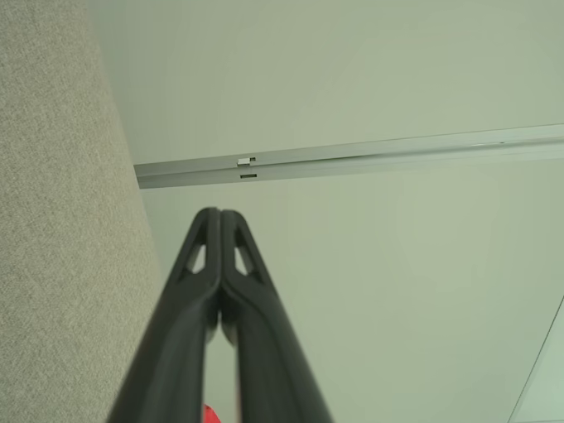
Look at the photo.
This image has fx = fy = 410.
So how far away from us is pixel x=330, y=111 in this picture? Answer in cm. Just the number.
73.7
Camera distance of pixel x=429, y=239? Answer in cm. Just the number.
88.9
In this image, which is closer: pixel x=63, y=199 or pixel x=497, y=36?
pixel x=63, y=199
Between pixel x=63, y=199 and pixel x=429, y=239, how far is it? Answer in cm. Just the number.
77.6
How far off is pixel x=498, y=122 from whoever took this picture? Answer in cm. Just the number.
77.6
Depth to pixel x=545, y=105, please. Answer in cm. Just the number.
76.7
